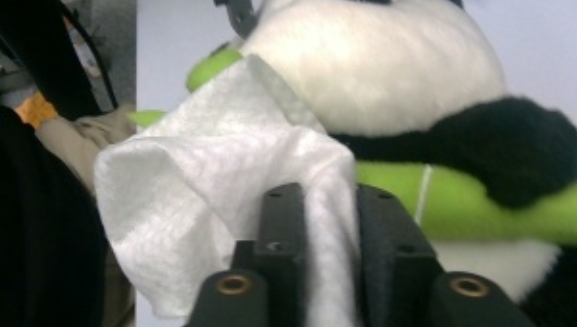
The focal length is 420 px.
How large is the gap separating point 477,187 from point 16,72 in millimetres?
1493

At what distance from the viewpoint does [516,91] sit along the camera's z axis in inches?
9.85

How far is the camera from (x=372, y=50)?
0.133 meters

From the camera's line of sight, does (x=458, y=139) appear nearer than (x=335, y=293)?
No

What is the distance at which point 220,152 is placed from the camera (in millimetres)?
100

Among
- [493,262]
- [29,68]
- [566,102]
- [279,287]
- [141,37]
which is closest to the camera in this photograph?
[279,287]

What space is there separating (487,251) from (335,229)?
40 millimetres

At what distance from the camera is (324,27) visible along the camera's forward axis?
134mm

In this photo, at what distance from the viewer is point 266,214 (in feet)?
0.287

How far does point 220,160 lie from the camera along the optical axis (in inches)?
3.92

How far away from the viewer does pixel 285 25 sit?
0.453 feet

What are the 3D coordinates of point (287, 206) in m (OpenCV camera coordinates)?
(0.000, 0.010, 0.091)

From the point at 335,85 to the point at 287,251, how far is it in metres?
0.071

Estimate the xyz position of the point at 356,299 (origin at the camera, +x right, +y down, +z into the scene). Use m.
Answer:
(0.014, 0.027, 0.082)

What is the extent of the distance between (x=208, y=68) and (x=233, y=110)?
18mm

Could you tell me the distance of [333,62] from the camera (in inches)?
5.15

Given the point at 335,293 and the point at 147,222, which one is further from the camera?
the point at 147,222
